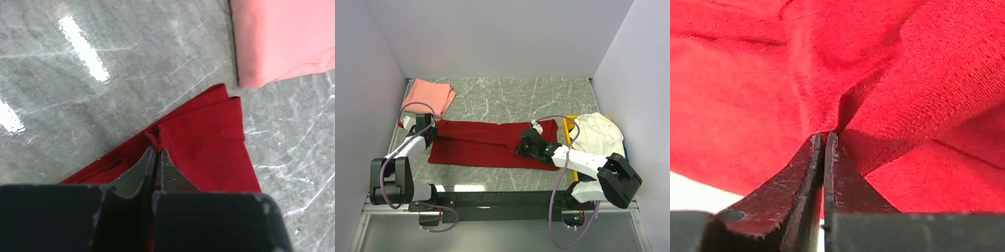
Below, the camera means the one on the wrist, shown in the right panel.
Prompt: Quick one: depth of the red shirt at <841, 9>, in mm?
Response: 168

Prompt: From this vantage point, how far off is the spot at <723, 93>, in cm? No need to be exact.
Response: 23

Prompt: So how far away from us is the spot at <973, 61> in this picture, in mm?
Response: 130

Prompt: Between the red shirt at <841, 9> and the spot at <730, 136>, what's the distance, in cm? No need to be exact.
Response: 12

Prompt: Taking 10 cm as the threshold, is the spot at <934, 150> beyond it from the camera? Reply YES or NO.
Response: YES

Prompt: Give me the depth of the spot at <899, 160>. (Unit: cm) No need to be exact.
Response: 18

